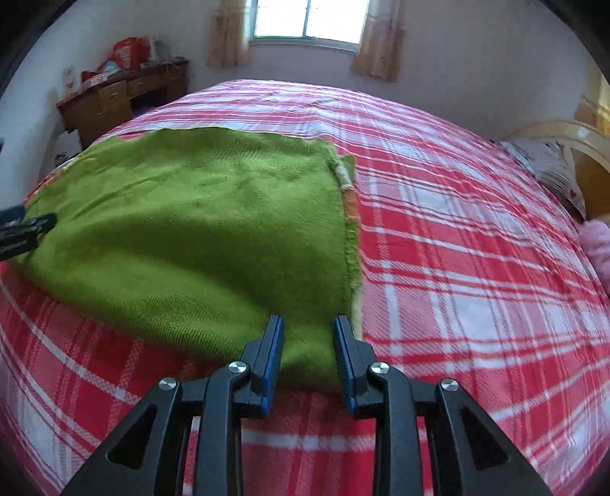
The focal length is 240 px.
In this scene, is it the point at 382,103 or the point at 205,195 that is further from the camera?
the point at 382,103

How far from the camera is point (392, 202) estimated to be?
23.0 cm

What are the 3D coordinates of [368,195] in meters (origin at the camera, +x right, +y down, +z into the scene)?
(0.063, -0.069, 0.231)

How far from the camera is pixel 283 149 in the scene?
24.3cm

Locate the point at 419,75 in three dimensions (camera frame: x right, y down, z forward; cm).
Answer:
(91.8, -153.2, 129.1)

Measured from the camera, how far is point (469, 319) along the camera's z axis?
144mm

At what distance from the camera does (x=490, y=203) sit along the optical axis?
28.5cm

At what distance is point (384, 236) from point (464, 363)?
0.120 meters

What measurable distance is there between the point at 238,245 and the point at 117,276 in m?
0.086

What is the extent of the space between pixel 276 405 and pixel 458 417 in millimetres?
81

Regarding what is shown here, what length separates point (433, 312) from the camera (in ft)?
0.475

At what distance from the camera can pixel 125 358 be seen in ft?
0.315

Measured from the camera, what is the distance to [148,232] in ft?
0.438

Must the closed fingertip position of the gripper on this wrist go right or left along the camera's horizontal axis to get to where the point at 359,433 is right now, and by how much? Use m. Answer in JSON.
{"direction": "right", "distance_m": 0.024}

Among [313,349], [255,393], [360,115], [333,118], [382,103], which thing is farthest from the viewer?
[382,103]

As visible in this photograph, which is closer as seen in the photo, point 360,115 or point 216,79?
point 360,115

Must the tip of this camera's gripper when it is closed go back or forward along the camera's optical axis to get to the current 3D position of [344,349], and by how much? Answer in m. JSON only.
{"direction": "back", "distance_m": 0.040}

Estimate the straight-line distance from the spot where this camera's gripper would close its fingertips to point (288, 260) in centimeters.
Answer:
4.0

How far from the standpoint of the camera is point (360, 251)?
17.4 centimetres

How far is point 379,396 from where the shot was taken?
0.067 meters

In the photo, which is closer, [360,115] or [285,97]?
[360,115]

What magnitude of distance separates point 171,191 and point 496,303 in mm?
303

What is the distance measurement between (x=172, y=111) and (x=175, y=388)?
630 mm

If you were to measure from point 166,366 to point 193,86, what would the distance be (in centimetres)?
249.4

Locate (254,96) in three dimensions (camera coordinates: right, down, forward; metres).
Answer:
(-0.163, -0.511, 0.576)

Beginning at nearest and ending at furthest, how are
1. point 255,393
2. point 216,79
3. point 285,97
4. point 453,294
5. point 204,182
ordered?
point 255,393, point 453,294, point 204,182, point 285,97, point 216,79

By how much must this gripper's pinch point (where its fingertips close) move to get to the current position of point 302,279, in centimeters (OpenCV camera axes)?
(-0.4, -2.7, 0.2)
